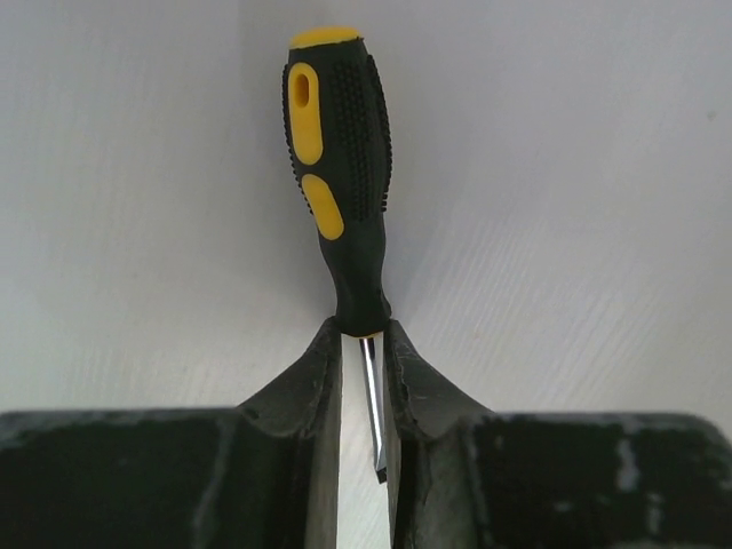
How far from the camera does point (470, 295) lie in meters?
0.146

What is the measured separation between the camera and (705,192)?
0.134 metres

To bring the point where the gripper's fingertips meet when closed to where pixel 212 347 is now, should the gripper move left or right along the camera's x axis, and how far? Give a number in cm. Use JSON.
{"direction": "left", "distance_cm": 5.2}

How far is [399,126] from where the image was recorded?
127mm

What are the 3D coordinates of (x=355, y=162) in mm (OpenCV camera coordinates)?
(-3, -27, 107)

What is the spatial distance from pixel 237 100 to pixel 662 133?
0.122m

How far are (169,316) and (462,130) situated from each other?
11.0 cm

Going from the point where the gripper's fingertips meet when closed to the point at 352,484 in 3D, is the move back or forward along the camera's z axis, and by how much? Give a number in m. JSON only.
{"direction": "forward", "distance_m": 0.026}

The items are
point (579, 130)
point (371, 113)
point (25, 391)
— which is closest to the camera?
point (371, 113)

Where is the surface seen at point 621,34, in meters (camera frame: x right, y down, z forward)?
(0.068, -0.065, 0.119)

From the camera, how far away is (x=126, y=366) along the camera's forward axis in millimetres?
155

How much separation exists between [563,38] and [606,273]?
73 mm

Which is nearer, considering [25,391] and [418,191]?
[418,191]

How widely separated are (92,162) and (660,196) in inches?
6.72

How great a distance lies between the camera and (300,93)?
0.337ft

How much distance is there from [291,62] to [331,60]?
1.0 centimetres

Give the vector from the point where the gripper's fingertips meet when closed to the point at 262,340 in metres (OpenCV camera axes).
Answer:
(-0.034, 0.004, 0.002)

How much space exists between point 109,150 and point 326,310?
8.0 cm

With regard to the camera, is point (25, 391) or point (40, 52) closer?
point (40, 52)

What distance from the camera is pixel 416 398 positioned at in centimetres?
8.3

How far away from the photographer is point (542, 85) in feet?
0.404

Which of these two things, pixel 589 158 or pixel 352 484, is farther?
pixel 352 484

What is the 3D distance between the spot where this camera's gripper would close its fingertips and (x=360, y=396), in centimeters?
2.7

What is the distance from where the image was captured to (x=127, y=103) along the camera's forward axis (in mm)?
124

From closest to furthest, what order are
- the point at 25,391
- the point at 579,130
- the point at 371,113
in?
the point at 371,113
the point at 579,130
the point at 25,391

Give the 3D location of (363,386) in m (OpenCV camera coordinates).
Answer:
(-0.002, 0.039, 0.158)

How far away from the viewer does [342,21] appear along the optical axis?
117mm
